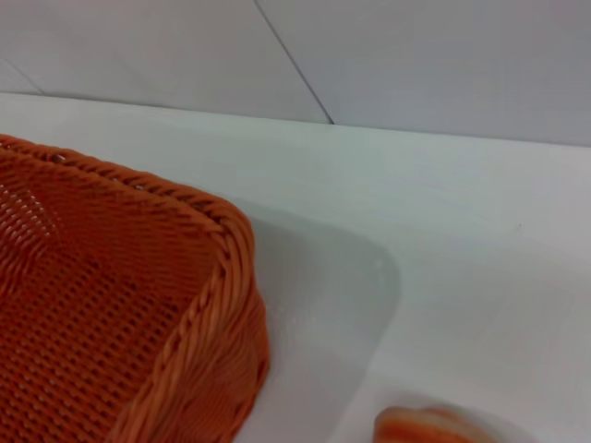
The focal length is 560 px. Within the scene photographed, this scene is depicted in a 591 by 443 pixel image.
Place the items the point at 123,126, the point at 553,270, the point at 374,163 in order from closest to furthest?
the point at 553,270, the point at 374,163, the point at 123,126

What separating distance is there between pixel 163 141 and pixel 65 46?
4.80 inches

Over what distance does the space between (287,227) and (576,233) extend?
154mm

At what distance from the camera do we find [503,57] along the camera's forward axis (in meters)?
0.25

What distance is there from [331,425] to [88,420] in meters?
0.14

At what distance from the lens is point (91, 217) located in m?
0.33

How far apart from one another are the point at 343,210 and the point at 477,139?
82 mm

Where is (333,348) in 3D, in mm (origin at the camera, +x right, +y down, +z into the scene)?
(16, 61, 273)

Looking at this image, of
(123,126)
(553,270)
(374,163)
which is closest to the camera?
(553,270)

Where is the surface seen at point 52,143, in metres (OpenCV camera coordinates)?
(-0.239, -0.076, 0.539)

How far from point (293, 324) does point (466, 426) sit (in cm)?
10.3

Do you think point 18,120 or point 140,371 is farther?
point 18,120

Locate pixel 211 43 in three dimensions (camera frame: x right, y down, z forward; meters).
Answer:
(-0.057, -0.113, 0.356)

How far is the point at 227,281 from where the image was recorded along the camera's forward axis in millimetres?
199

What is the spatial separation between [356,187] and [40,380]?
22.1cm

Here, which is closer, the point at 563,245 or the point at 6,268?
the point at 563,245

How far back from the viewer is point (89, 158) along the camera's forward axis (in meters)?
0.31

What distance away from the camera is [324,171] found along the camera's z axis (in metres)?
0.34

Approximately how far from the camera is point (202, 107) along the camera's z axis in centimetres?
44.2

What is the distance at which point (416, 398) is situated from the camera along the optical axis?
0.24 meters

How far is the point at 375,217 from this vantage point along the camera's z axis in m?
0.31

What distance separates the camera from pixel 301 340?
0.931ft
